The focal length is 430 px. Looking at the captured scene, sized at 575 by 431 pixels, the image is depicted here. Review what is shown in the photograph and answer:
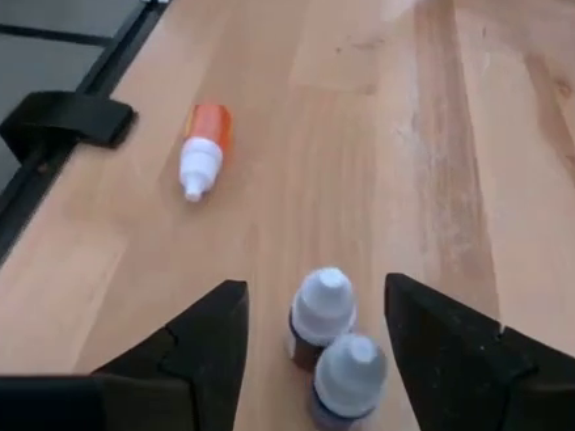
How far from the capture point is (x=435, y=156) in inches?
7.74

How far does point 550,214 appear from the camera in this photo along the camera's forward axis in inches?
7.03

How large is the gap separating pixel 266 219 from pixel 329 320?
0.07 m

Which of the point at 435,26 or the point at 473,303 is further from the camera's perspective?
the point at 435,26

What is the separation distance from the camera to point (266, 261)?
0.16 metres

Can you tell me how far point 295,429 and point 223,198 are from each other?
92 mm

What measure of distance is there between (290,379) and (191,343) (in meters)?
0.08

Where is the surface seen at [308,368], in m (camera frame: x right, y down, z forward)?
(0.007, 0.049, 0.134)

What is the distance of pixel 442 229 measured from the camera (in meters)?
0.17

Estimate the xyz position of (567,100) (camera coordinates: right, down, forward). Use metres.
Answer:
(0.147, -0.060, 0.225)

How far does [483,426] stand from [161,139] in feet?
0.57

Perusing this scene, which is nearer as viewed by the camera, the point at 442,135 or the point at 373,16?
the point at 442,135

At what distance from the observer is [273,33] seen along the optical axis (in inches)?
9.93

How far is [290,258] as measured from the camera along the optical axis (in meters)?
0.16

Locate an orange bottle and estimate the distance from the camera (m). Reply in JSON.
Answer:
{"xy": [204, 149], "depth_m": 0.173}

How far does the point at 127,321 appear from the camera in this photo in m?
0.14

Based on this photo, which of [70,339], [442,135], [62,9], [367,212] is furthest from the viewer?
[62,9]

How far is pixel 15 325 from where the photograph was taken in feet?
0.46
